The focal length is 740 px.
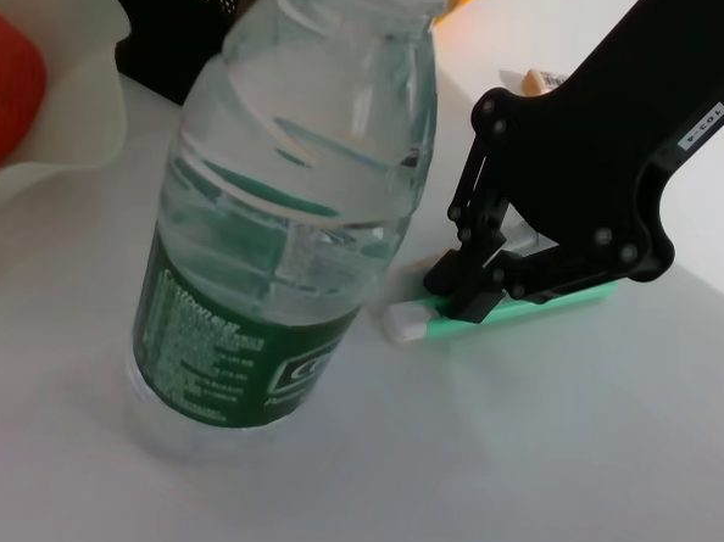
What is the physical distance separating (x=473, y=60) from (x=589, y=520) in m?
0.284

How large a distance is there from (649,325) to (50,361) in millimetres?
260

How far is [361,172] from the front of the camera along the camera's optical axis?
148 millimetres

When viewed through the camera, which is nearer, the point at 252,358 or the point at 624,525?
the point at 252,358

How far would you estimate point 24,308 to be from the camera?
0.246 metres

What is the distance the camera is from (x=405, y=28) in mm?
131

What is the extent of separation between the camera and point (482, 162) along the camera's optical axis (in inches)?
10.33

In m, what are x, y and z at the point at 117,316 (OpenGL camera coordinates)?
(-0.084, -0.016, -0.257)

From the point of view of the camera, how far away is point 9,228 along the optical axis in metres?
0.264

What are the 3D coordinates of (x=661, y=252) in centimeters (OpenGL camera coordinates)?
(8.9, 0.5, -22.3)

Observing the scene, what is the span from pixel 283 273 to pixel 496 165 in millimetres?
117

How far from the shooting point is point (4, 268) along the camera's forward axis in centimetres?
25.3

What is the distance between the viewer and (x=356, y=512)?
9.56 inches

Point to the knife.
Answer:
(547,301)

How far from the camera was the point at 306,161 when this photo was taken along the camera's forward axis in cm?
14.4

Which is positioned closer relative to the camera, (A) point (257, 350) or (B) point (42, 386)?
(A) point (257, 350)

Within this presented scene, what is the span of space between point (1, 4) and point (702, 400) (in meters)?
0.332

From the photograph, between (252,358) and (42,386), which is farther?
(42,386)
